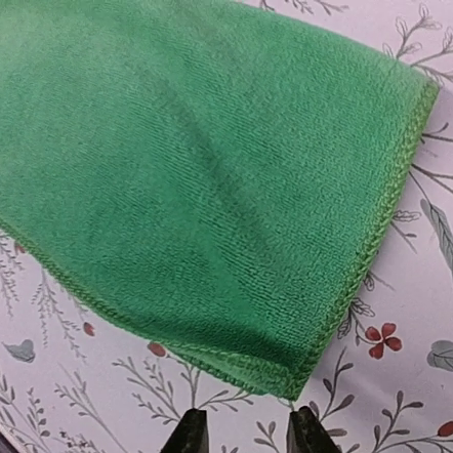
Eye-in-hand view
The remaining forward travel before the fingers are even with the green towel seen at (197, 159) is 0.075 meters.
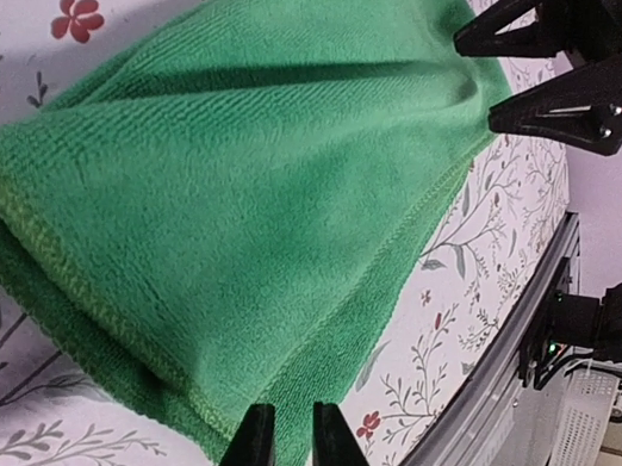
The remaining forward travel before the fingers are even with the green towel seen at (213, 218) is 0.040 meters.
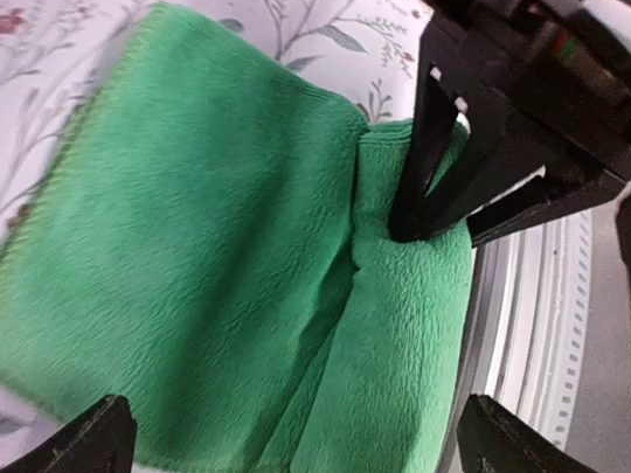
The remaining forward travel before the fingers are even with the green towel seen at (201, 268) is 0.049 meters.
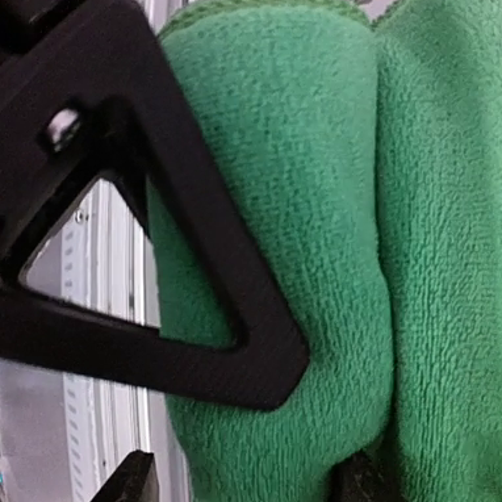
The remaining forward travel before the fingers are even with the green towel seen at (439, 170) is 0.017 meters.
